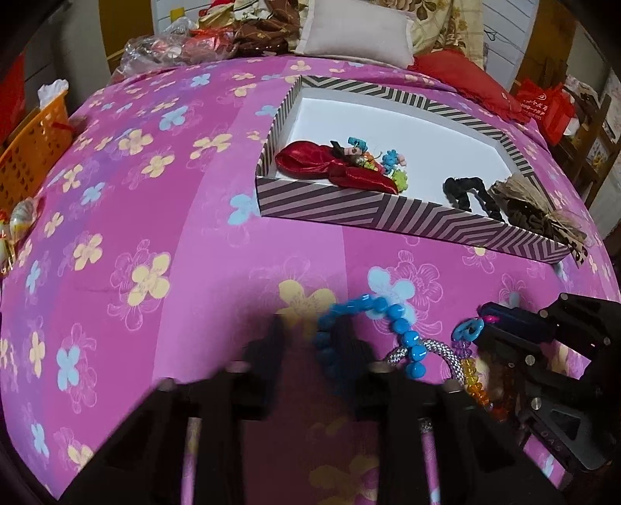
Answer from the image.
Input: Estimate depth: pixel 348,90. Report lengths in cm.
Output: approx. 25.5cm
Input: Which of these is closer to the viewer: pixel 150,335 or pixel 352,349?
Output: pixel 352,349
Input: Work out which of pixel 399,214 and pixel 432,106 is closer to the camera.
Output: pixel 399,214
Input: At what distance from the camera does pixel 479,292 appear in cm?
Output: approx. 14.6cm
